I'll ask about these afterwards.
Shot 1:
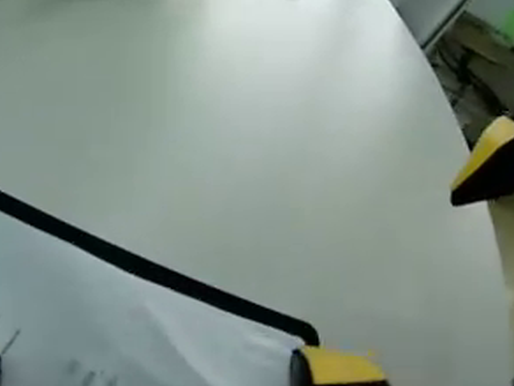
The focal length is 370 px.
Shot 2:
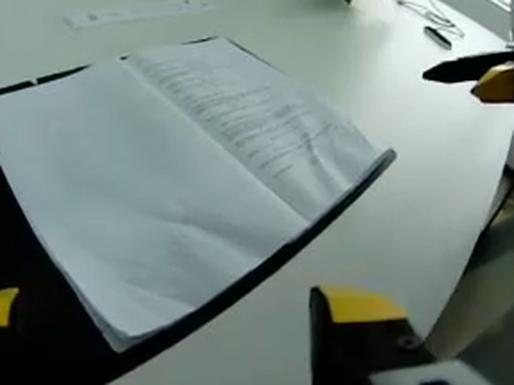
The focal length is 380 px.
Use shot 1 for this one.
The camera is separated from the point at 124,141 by 217 millimetres.
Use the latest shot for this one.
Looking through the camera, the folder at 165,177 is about 312 millimetres away.
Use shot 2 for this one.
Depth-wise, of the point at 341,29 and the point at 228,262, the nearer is the point at 228,262.
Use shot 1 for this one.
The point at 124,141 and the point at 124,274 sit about 103 millimetres from each other.
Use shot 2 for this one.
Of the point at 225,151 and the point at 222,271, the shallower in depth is the point at 222,271.
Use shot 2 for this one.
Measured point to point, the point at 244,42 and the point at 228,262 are 404 millimetres apart.
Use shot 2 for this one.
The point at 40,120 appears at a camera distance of 313 millimetres.
